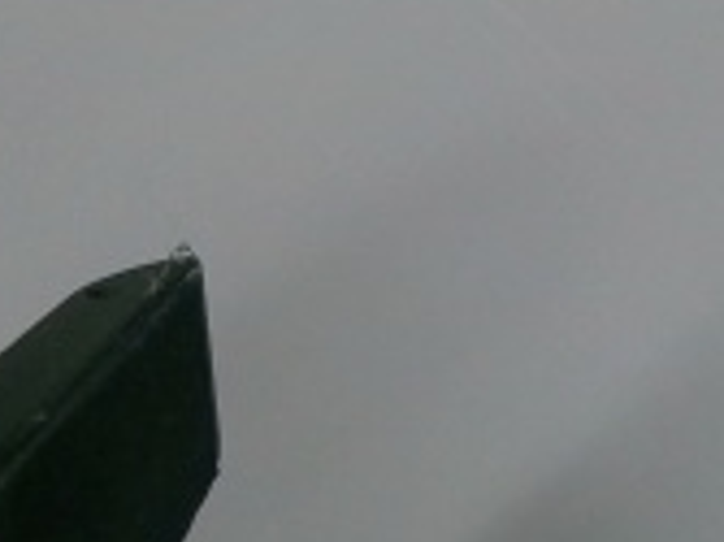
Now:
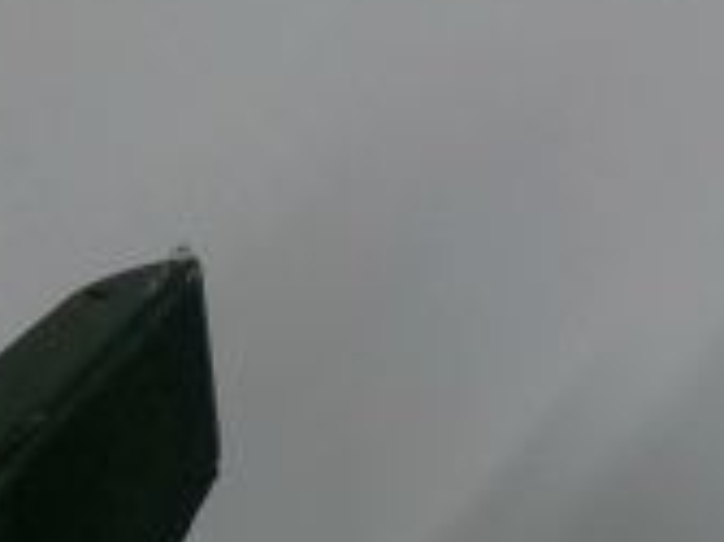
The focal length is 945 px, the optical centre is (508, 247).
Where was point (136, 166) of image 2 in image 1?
[432, 67]
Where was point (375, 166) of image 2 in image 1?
[659, 95]
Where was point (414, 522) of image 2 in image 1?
[705, 390]
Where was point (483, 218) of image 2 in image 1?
out of view
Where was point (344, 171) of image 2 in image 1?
[631, 95]
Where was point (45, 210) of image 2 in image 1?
[346, 92]
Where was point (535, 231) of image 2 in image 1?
out of view
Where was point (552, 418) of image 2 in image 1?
out of view
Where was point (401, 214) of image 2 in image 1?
[685, 137]
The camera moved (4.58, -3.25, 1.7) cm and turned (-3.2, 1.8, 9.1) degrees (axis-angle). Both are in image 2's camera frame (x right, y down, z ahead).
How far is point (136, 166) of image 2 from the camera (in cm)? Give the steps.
In image 1: (432, 67)
Lens distortion: small
Without the rotation = (432, 67) rotated by (3.2, -1.8, -9.1) degrees = (369, 28)
Disparity in x = 369 - 136 = 233 px
Pixels from centre = 369 - 508 = -139 px
Depth = (focal length * move right - pixels from centre * move ahead) / disparity = (945 * 4.58 - (-139) * 1.7) / 233 = (4328.1 - (-236.3)) / 233 = 4564.4 / 233 = 19.6 cm
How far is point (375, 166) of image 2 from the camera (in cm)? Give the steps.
In image 1: (659, 95)
Lens distortion: small
Without the rotation = (659, 95) rotated by (3.2, -1.8, -9.1) degrees = (600, 21)
Disparity in x = 600 - 375 = 225 px
Pixels from centre = 600 - 508 = 92 px
Depth = (focal length * move right - pixels from centre * move ahead) / disparity = (945 * 4.58 - 92 * 1.7) / 225 = (4328.1 - 156.4) / 225 = 4171.7 / 225 = 18.5 cm
